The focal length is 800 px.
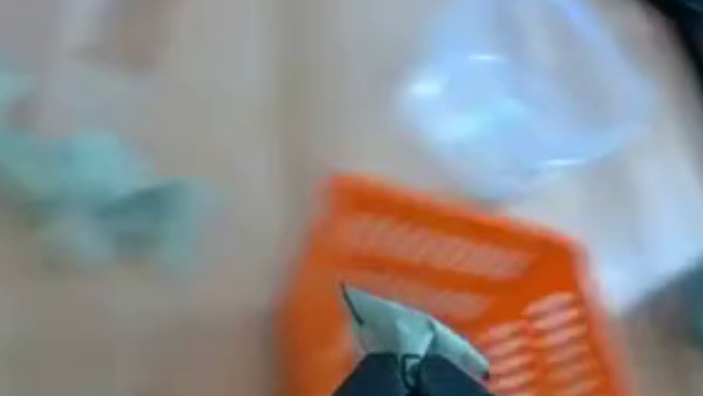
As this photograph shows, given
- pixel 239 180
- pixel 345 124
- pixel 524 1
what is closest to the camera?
pixel 239 180

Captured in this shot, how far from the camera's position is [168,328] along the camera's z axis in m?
0.249

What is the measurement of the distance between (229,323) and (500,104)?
22.5cm

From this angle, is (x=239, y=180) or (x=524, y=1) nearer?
(x=239, y=180)

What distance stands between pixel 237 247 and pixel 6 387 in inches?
3.73

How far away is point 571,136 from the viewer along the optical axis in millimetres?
458

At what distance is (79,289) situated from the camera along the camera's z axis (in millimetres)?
241

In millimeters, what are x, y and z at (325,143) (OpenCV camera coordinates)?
(-11, -22, 341)

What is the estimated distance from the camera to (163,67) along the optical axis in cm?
31.7

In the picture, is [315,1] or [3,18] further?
[315,1]

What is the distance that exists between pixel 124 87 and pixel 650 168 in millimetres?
328

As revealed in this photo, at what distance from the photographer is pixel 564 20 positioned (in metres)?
0.541

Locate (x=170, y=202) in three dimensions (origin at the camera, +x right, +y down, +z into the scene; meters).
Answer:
(-0.061, 0.002, 0.270)

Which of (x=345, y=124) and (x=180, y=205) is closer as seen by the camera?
(x=180, y=205)

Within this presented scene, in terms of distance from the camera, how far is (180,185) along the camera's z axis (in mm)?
283

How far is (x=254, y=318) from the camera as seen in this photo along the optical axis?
0.269 metres

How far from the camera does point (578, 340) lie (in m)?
0.285

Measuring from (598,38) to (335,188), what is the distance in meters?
0.378

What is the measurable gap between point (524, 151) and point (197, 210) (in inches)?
7.74

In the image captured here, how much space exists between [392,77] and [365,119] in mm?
42

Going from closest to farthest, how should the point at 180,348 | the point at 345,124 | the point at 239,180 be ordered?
the point at 180,348
the point at 239,180
the point at 345,124

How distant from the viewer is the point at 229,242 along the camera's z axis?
0.283m

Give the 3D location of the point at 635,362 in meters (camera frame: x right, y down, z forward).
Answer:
(0.133, 0.077, 0.370)
